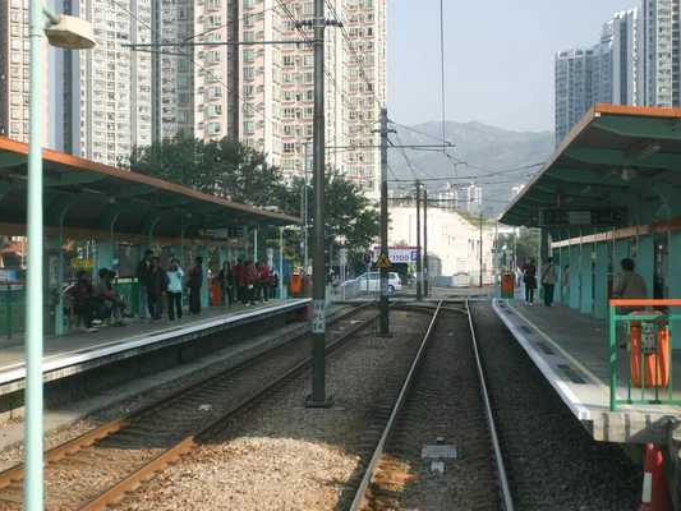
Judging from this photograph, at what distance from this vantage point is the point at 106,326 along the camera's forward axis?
1914 centimetres

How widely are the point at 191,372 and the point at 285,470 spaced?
8.66m

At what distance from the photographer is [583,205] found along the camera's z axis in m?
21.4

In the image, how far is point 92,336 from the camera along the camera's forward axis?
16778mm

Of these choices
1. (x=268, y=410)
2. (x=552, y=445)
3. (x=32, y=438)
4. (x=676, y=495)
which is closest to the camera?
(x=32, y=438)

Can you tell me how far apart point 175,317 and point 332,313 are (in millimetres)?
14445

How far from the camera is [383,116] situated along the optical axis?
2438 centimetres

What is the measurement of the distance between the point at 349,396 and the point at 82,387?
13.8 ft

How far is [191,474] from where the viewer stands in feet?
28.7

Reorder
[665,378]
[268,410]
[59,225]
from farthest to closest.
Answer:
[59,225], [268,410], [665,378]

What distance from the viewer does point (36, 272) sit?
5.04m

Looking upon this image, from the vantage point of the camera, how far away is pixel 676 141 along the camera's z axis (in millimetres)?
9807

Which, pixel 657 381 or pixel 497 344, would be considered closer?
pixel 657 381

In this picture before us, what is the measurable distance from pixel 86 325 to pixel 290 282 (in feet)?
67.1

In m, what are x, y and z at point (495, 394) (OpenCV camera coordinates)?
(2.54, 2.28, 14.92)

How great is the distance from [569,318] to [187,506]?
54.4 feet

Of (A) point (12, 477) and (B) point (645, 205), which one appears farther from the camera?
(B) point (645, 205)

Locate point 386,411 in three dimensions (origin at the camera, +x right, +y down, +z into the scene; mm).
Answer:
(639, 2176, 12610)

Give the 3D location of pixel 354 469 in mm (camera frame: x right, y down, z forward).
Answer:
(142, 2156, 9141)

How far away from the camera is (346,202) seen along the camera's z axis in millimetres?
63188

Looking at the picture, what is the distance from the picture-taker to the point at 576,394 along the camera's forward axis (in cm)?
910

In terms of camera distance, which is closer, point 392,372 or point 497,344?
point 392,372

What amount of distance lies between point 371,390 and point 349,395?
27.2 inches
